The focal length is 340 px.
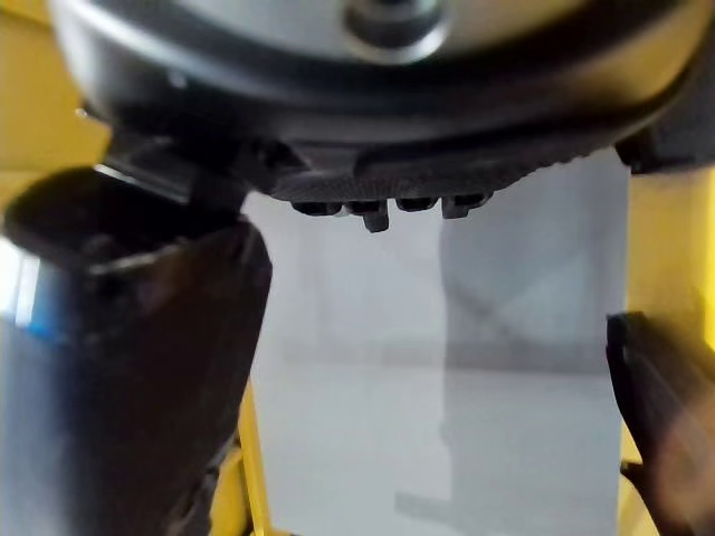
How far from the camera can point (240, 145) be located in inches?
2.12

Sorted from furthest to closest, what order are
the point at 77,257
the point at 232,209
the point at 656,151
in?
the point at 656,151 → the point at 232,209 → the point at 77,257

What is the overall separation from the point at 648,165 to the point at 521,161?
5.6 cm

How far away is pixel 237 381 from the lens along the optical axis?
6.3cm

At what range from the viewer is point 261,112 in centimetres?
5.0

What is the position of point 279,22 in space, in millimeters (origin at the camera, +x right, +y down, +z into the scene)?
(-11, -33, 44)

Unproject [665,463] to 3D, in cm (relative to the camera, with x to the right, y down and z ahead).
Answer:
(8.8, 5.5, 9.7)

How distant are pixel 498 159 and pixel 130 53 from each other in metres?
0.059

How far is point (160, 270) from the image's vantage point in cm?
4.3

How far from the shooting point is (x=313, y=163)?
0.060 metres

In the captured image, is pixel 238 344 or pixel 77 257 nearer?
pixel 77 257

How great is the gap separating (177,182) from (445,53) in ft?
0.141

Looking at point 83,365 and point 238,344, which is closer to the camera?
point 83,365

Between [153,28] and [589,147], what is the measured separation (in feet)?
0.233

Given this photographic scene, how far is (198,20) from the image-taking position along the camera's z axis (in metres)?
0.042

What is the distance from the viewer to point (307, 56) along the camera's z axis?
4.7 cm

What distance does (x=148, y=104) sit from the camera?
4.8 centimetres

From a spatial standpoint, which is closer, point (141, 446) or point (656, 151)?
point (141, 446)

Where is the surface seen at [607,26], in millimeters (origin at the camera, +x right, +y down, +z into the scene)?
(32, -33, 44)

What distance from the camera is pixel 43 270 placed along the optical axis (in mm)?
36

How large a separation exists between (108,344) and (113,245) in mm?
12

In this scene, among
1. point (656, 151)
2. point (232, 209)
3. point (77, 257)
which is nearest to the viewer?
point (77, 257)

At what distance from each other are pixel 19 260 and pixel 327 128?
0.042m
